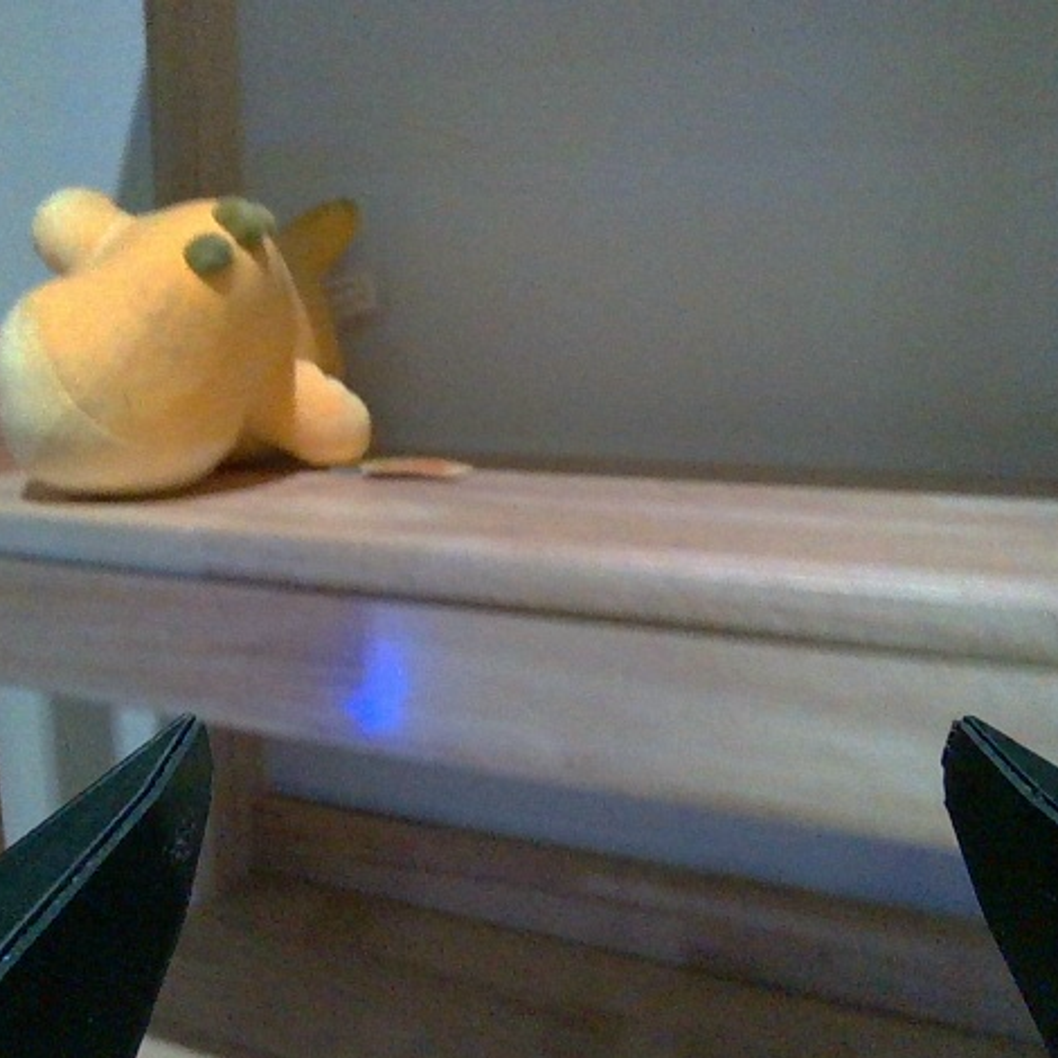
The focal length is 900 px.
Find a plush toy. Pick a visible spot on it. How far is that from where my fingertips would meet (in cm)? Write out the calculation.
Where the fingertips would meet: pixel (568, 752), depth ≈ 10.0 cm
Plush toy: pixel (174, 354), depth ≈ 36.4 cm
Ahead = object depth − fingertip depth = 36.4 − 10.0 = 26.4 cm
Right of the fingertips ≈ -14.0 cm
Down from the fingertips ≈ -10.2 cm
Straight-line distance = √(ahead² + right² + down²) = √(26.4² + (-14.0)² + (-10.2)²) = 31.6 cm
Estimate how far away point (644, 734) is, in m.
0.282
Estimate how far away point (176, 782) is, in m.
0.090
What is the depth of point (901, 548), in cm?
29.6
